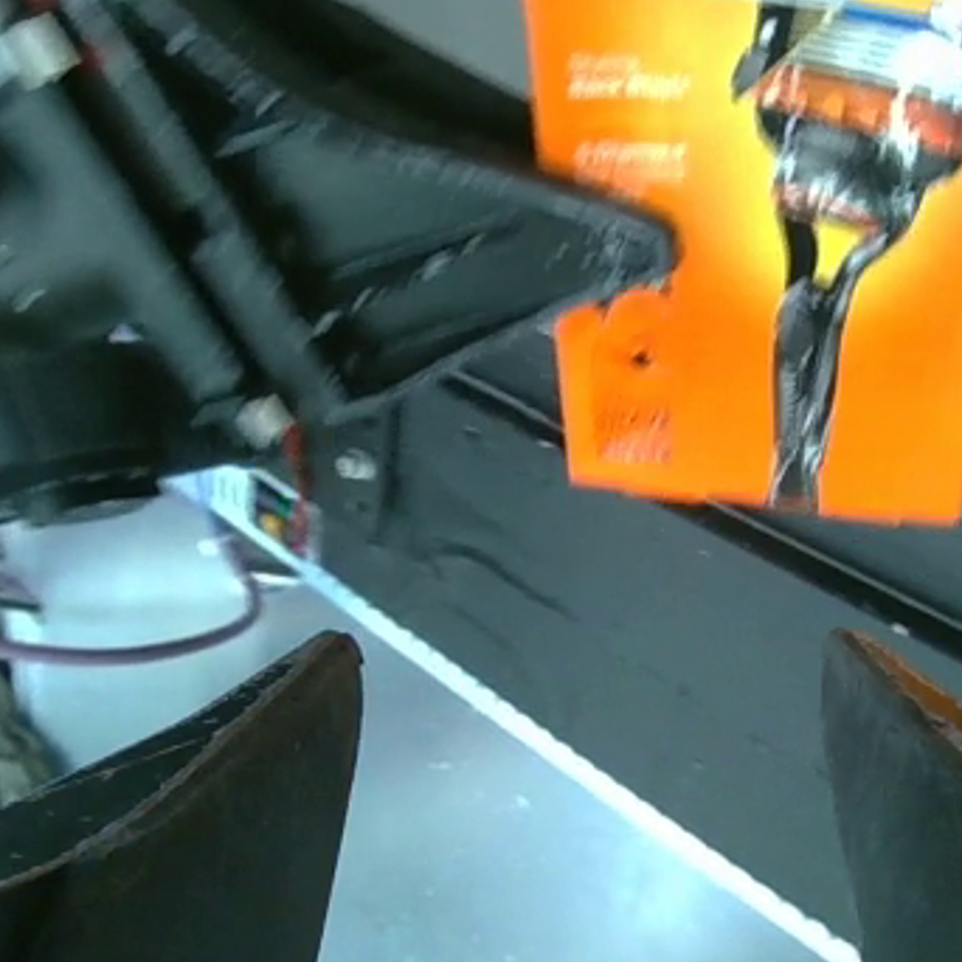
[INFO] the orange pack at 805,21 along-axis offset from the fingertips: 5 in.
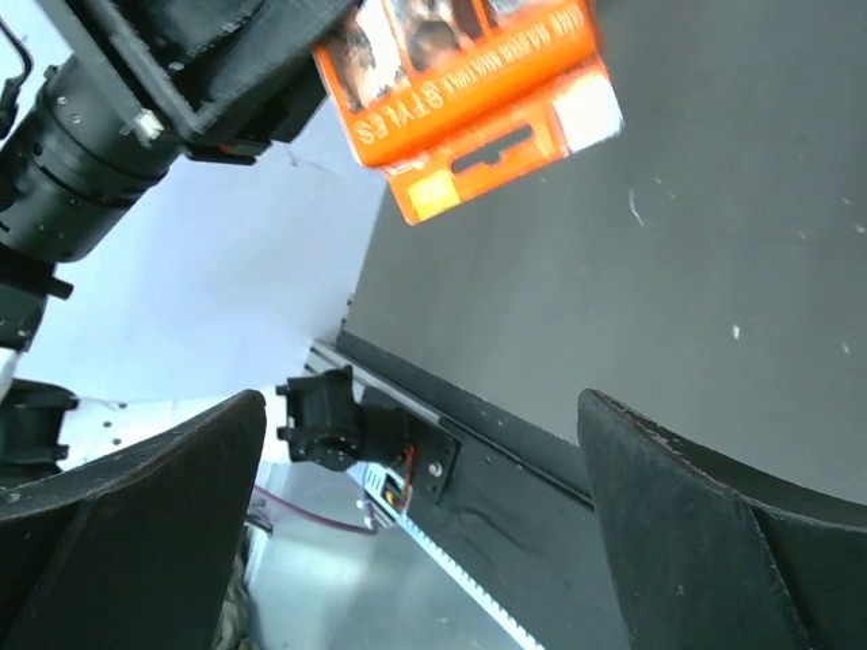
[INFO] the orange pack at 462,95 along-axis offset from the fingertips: 4 in.
